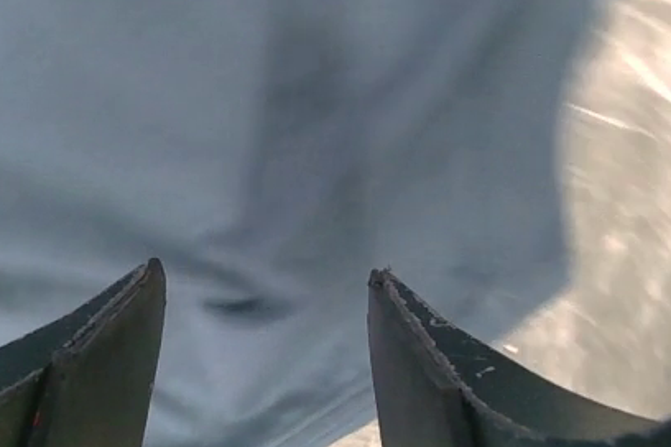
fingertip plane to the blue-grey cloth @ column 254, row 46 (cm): 9.7
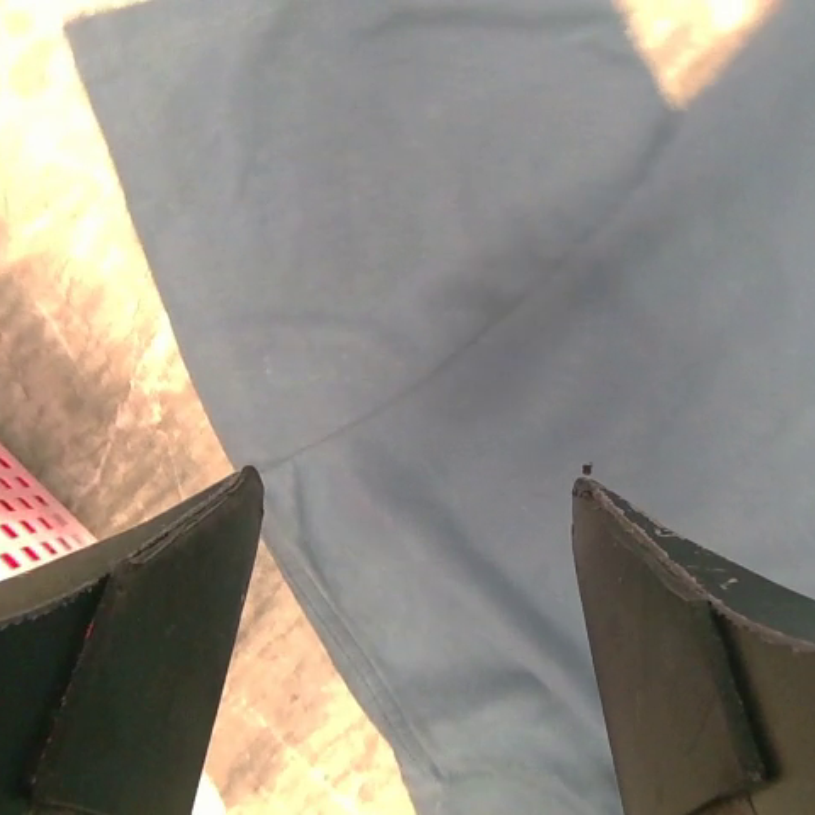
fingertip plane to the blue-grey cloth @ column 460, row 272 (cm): 12.8
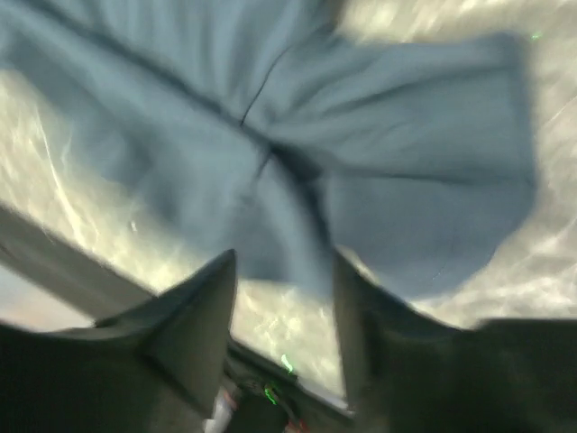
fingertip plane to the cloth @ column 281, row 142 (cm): 8.8
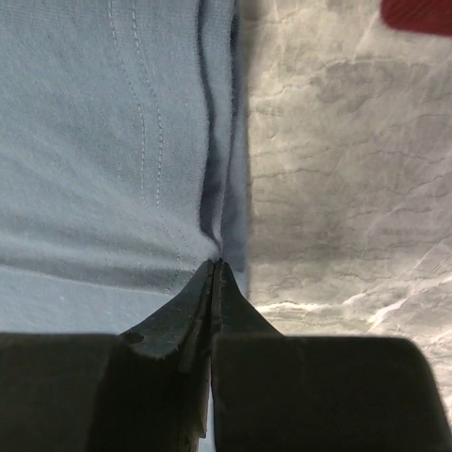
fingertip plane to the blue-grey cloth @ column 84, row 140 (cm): 1.9
